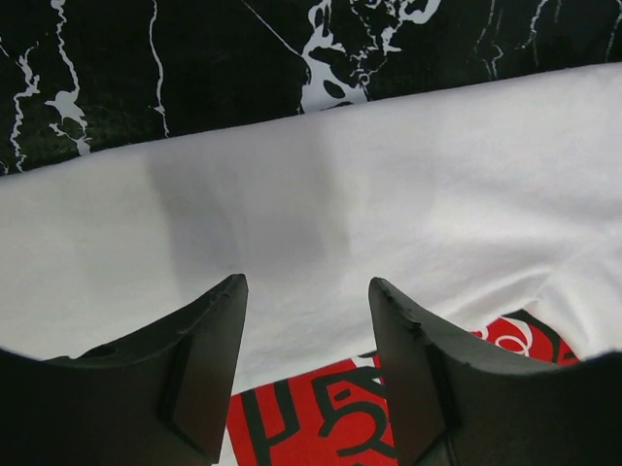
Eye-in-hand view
pixel (353, 122) vs pixel (164, 368) farther: pixel (353, 122)
Euclidean pixel (427, 102)–pixel (380, 86): 0.8 inches
pixel (269, 146) distance from viewpoint: 5.8 inches
pixel (427, 102) observed depth: 6.1 inches
sensor-to-pixel (130, 234) distance: 5.7 inches
pixel (104, 222) depth from viewpoint: 5.6 inches
